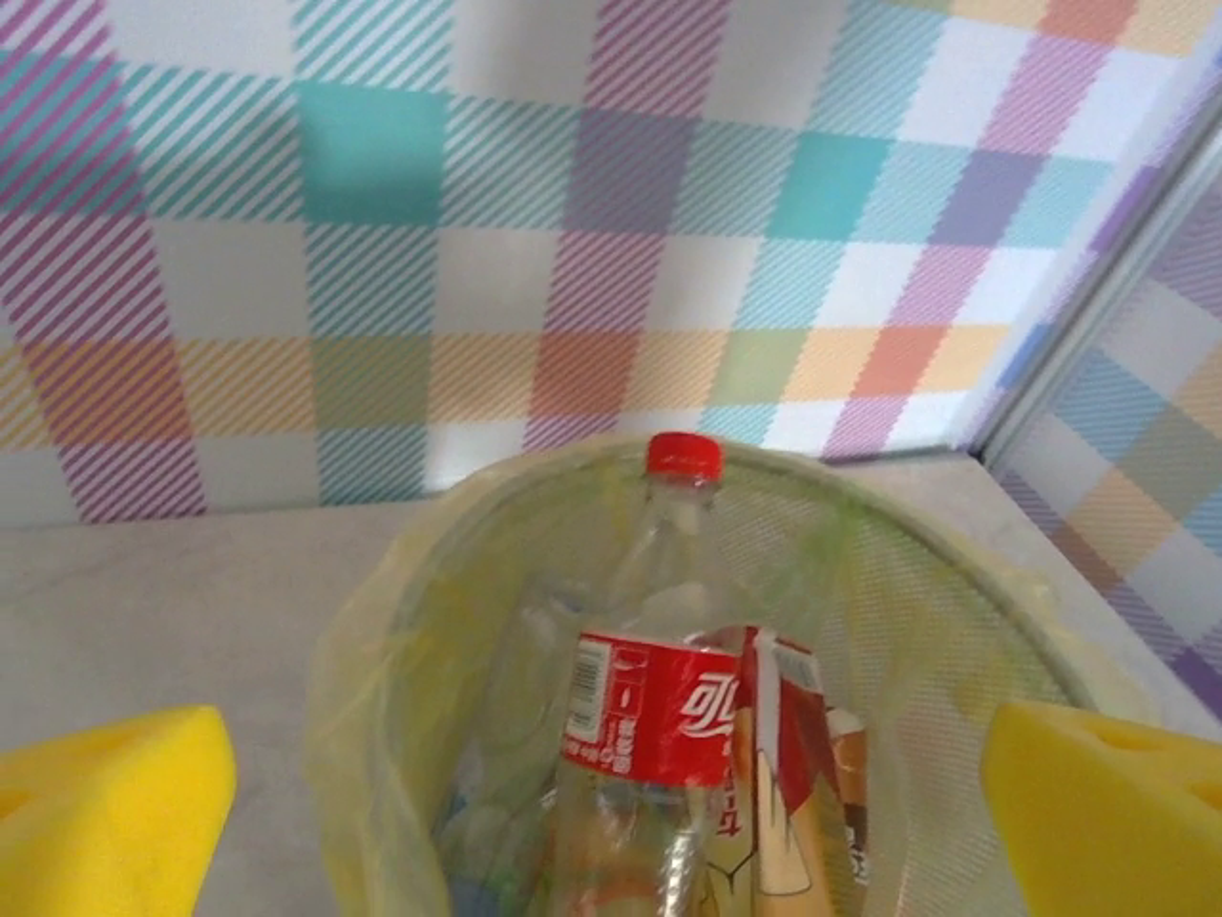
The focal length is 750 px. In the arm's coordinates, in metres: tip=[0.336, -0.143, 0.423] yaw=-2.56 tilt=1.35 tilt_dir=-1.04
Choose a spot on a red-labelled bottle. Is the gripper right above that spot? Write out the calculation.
Red-labelled bottle: pixel (642, 772)
Where the gripper would land: below the picture
Gap right in the picture: about 0.046 m
Gap up in the picture: about 0.081 m
Picture right, in the arm's axes = (cos(yaw), sin(yaw)) = (cos(-2.56), sin(-2.56)) = (-0.836, -0.549)
Picture up, in the arm's axes = (-sin(yaw), cos(yaw)) = (0.549, -0.836)
Move = gap right * picture right + gap up * picture up = 0.046 * (-0.836, -0.549) + 0.081 * (0.549, -0.836) = (0.006, -0.093) m
New position = tip + move = (0.336, -0.143) + (0.006, -0.093) = (0.342, -0.236) m
Length of the move = sqrt(0.006^2 + (-0.093)^2) = 0.093 m
Lined up (within 0.02 m)? 0.093 >= 0.02, so no
